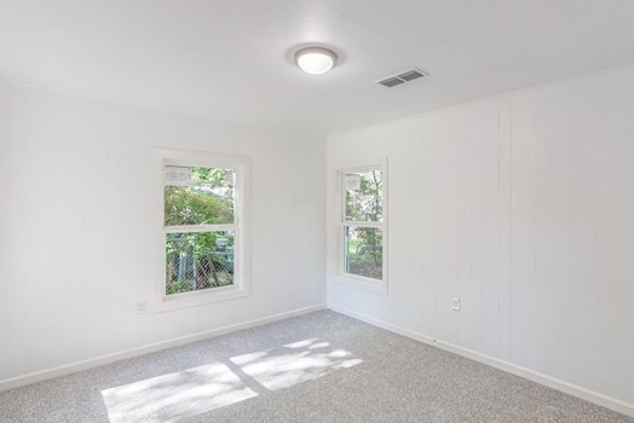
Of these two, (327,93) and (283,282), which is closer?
(327,93)

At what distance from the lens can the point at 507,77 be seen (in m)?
2.74

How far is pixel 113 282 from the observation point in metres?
3.18

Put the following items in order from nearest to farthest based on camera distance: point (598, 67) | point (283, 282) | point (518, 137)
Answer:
point (598, 67) → point (518, 137) → point (283, 282)

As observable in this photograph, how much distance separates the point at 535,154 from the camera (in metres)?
2.93

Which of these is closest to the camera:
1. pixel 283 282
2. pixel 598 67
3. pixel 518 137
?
pixel 598 67

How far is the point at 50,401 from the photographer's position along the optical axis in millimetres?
2497

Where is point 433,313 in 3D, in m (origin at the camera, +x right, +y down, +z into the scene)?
(1.16, 1.02, 3.68)

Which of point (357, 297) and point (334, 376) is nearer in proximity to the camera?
point (334, 376)

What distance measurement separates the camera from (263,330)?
158 inches

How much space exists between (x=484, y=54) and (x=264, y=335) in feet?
10.6

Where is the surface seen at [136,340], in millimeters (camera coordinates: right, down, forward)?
(-1700, 1206, 3329)

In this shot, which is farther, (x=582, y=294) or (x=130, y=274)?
(x=130, y=274)

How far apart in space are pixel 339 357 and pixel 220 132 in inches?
102

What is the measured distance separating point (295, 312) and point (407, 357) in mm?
1621

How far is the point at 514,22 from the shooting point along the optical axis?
76.2 inches

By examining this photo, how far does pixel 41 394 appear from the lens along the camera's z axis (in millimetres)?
2589

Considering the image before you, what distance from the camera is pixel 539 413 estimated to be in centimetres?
248

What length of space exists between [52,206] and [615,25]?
13.0 ft

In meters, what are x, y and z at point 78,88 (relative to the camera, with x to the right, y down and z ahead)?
(-1.95, -1.00, 2.85)

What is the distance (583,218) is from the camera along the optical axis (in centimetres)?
270

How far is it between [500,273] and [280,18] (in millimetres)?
2689

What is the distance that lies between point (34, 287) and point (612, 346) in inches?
169
